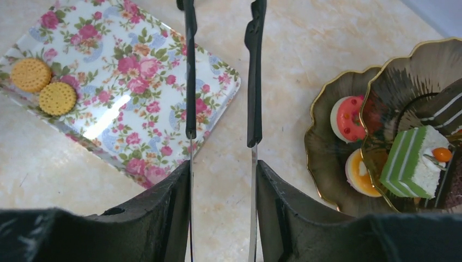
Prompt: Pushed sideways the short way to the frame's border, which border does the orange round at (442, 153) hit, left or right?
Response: right

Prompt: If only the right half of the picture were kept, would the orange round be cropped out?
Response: no

